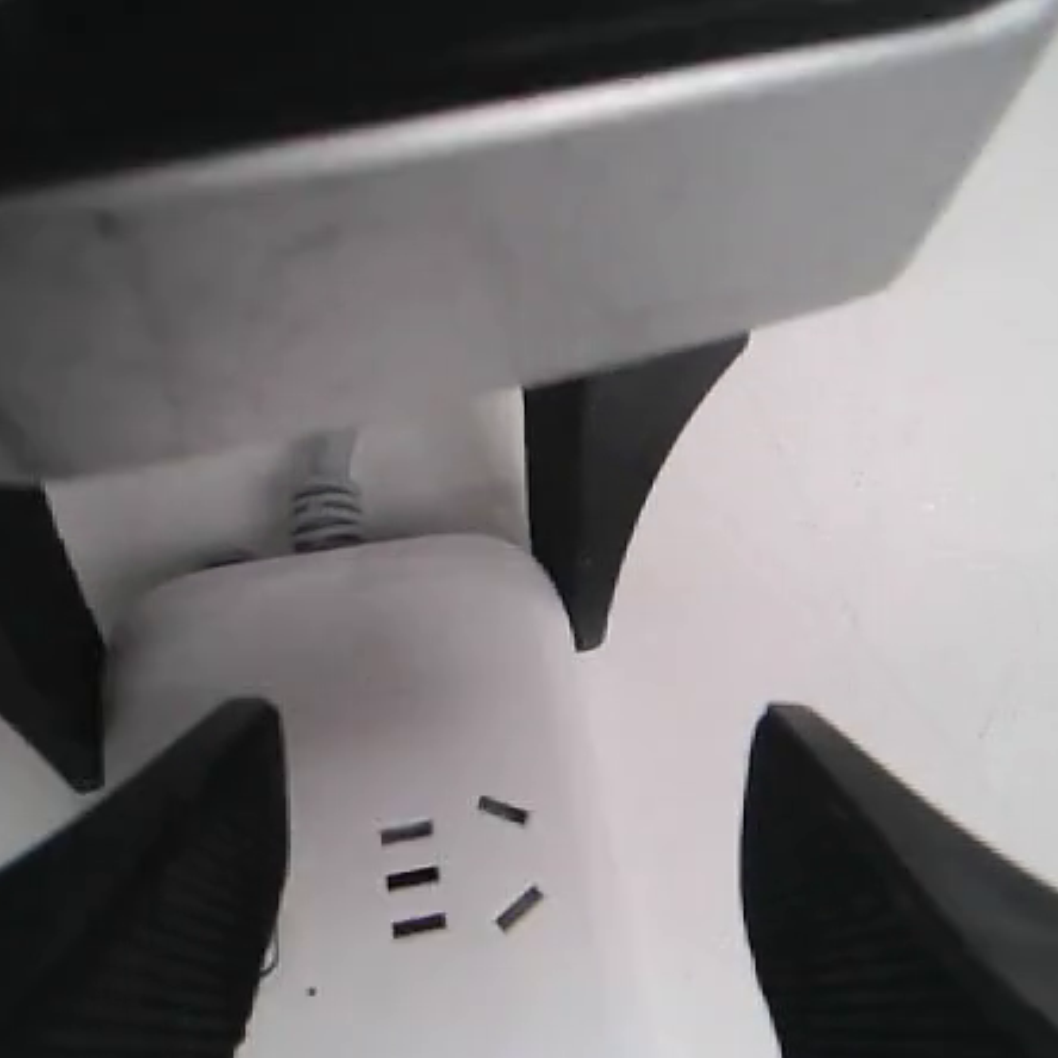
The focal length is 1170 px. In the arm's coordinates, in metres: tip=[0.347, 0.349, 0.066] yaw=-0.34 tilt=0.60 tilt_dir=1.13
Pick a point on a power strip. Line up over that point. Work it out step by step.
Power strip: pixel (437, 713)
Going straight down, the gripper lands at: (479, 837)
Gap right in the image ≈ -0.007 m
Gap up in the image ≈ 0.017 m
Image right, in the arm's axes = (cos(yaw), sin(yaw)) = (cos(-0.34), sin(-0.34)) = (0.943, -0.333)
Image up, in the arm's axes = (-sin(yaw), cos(yaw)) = (0.333, 0.943)
Move = gap right · image right + gap up · image up = -0.007 · (0.943, -0.333) + 0.017 · (0.333, 0.943) = (-0.001, 0.018) m
Target = tip + move = (0.347, 0.349) + (-0.001, 0.018) = (0.346, 0.367) m
Distance to move = √((-0.001)² + 0.018²) = 0.018 m
Already lined up (within 0.02 m)? 0.018 < 0.02, so yes
